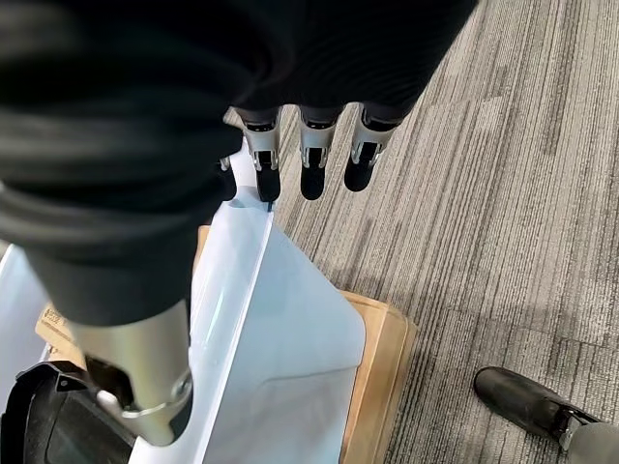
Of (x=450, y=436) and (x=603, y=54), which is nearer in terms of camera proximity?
(x=450, y=436)

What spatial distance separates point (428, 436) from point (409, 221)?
1.312 ft

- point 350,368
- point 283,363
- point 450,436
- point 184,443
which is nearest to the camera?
point 184,443

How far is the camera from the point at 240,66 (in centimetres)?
5.2

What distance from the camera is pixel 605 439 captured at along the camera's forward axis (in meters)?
0.324

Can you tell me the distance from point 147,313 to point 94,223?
0.073 feet

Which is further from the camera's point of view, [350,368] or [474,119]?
[474,119]

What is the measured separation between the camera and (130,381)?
2.75 inches

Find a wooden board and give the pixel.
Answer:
[383, 358]

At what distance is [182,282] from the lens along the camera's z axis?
0.066 metres

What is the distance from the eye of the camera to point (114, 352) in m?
0.065

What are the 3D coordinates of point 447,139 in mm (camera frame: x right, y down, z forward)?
(343, -241, 689)

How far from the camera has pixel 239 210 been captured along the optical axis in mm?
161

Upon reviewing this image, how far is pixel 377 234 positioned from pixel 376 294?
5.36 inches

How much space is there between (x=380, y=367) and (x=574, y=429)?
0.832 ft

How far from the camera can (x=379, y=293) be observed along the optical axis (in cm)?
63.1

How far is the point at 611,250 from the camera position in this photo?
49.2 cm

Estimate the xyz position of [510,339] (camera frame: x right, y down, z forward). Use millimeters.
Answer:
(359, 155, 511)
